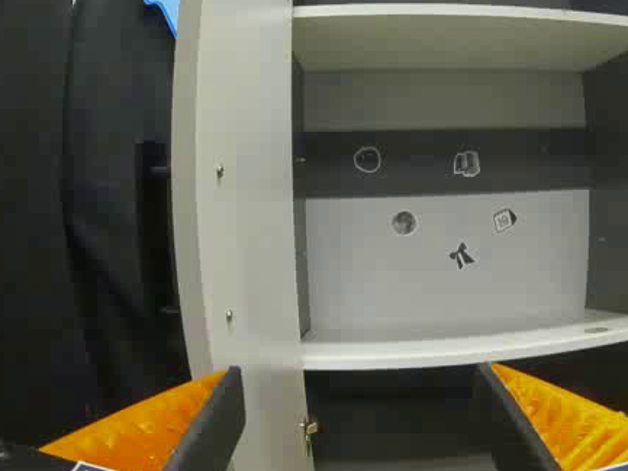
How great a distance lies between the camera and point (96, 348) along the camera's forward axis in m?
1.051

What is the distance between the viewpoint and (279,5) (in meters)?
0.395

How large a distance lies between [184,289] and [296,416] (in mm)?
285

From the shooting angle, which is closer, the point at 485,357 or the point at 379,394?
the point at 485,357

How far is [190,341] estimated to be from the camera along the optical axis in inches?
9.76

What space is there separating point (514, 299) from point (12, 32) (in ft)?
3.855

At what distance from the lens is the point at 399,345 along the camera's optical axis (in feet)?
1.804

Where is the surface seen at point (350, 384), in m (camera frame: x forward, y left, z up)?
(0.759, -0.055, -0.293)

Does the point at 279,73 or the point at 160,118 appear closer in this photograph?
the point at 279,73

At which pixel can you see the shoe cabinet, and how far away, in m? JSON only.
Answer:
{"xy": [463, 36], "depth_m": 0.500}

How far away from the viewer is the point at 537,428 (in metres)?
0.106

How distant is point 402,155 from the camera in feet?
2.311

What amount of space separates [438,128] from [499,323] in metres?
0.371

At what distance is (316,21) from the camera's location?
455 millimetres

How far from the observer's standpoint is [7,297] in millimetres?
814

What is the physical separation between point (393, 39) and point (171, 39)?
72.7 cm

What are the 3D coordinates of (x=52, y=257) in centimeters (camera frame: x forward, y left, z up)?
(94.4, 59.8, -7.6)
